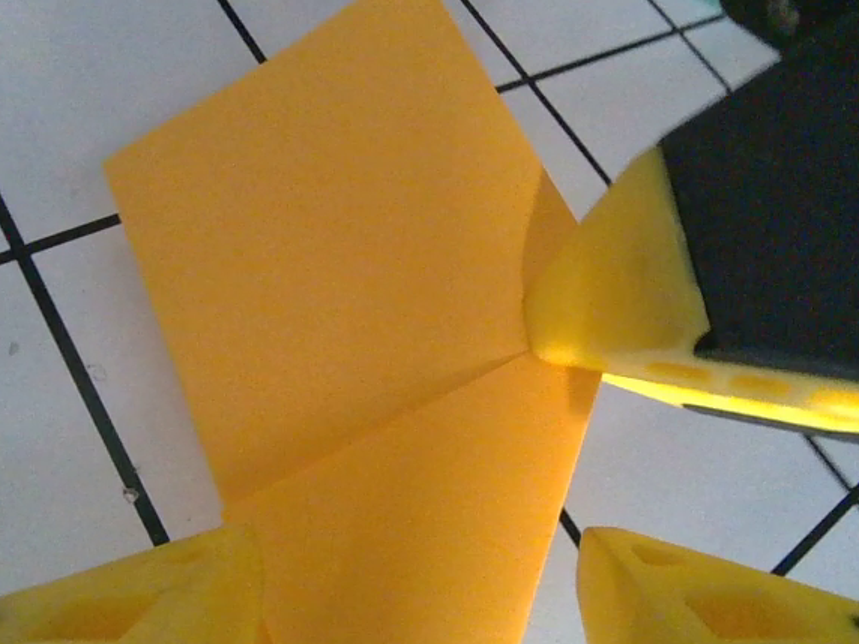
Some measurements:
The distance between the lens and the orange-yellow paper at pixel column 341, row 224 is 0.14 m.
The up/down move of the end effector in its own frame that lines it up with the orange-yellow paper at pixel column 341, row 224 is 0.04 m up.
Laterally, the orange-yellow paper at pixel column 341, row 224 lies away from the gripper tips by 0.02 m left.
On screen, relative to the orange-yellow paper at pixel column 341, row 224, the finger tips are lower.
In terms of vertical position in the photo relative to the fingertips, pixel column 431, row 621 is further down.
